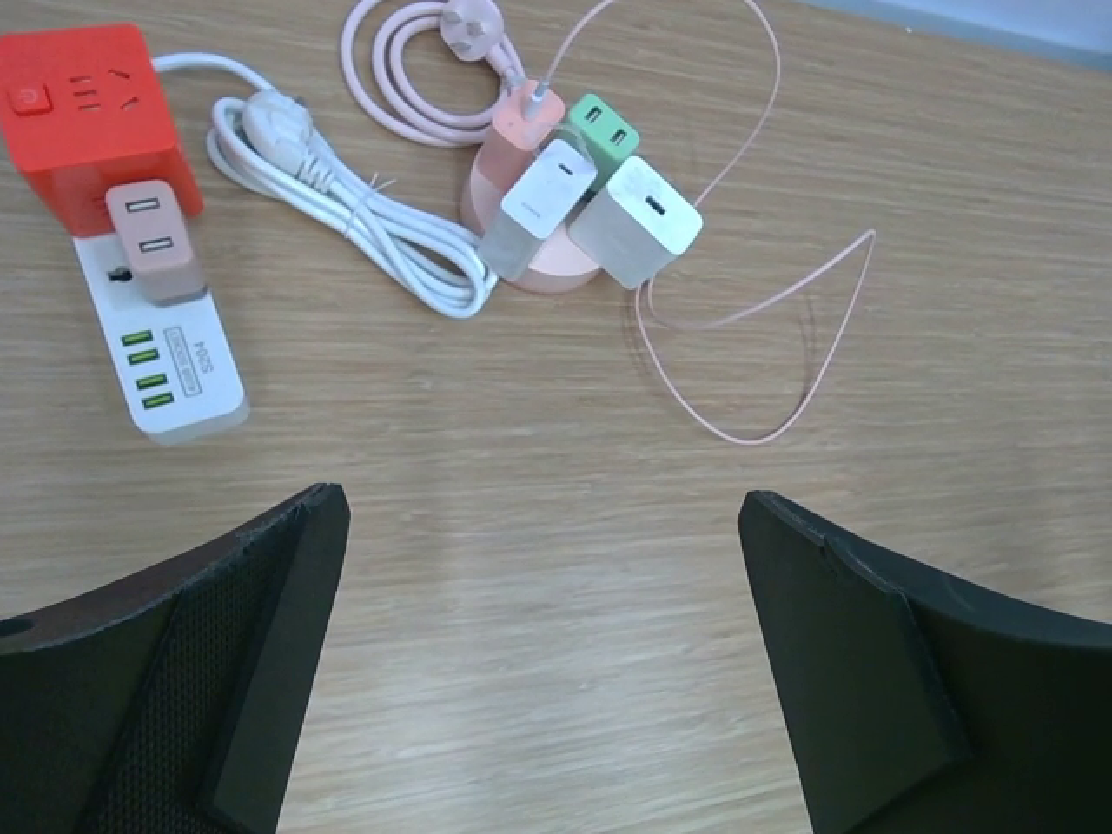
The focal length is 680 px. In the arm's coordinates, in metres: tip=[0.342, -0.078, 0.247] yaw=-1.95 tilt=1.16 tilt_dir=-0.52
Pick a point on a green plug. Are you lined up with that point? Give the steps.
Green plug: at (612, 139)
Spot straight below the gripper: (410, 563)
Error right in the image ≈ 0.086 m
Error up in the image ≈ 0.223 m
Image right, in the arm's axes = (cos(yaw), sin(yaw)) = (cos(-1.95), sin(-1.95)) = (-0.370, -0.929)
Image up, in the arm's axes = (-sin(yaw), cos(yaw)) = (0.929, -0.370)
Move = error right · image right + error up · image up = 0.086 · (-0.370, -0.929) + 0.223 · (0.929, -0.370) = (0.175, -0.162) m
New position = tip + move = (0.342, -0.078) + (0.175, -0.162) = (0.517, -0.240) m
Distance to move = √(0.175² + (-0.162)²) = 0.238 m
Lined up (within 0.02 m)? 0.238 ≥ 0.02, so no
